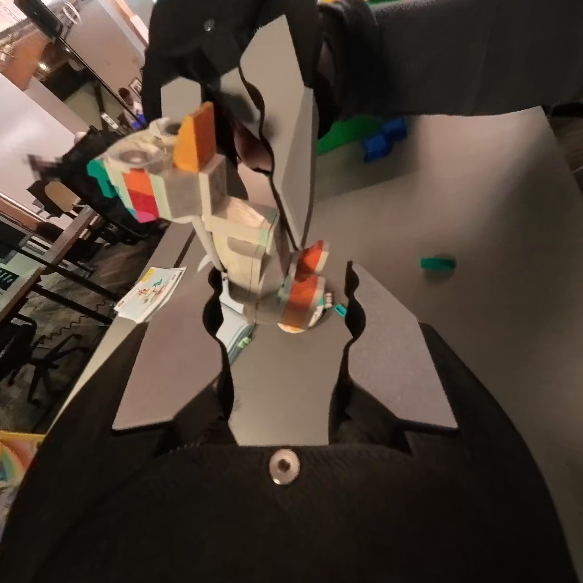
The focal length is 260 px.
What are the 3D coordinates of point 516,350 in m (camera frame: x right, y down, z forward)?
(0.151, 0.040, 0.179)

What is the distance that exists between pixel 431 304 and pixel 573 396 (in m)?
0.097

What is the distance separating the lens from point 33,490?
4.9 centimetres

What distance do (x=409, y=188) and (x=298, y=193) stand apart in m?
0.256

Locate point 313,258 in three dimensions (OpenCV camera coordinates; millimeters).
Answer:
(10, -16, 124)

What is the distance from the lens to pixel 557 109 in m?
0.967

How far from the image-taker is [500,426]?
0.205 feet

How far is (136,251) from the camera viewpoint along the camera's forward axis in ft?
10.400

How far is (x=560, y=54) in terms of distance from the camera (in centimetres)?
18.3

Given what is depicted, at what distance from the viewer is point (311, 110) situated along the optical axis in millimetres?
106

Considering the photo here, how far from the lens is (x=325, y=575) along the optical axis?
39 millimetres

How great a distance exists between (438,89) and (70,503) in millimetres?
290

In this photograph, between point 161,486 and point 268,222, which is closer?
point 161,486

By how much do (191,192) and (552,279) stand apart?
0.795 feet

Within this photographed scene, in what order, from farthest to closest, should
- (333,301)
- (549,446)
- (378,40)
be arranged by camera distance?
(333,301)
(378,40)
(549,446)

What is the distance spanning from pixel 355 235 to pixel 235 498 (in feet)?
0.993

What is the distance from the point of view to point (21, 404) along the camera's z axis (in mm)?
2588

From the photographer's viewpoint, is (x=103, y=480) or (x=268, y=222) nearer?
(x=103, y=480)

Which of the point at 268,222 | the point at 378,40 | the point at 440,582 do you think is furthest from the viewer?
the point at 378,40

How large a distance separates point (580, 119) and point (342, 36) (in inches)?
55.60

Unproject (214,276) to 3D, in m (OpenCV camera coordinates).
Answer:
(-0.037, -0.007, 0.121)

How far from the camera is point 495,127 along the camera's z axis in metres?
0.285

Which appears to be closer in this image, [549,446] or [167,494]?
[167,494]
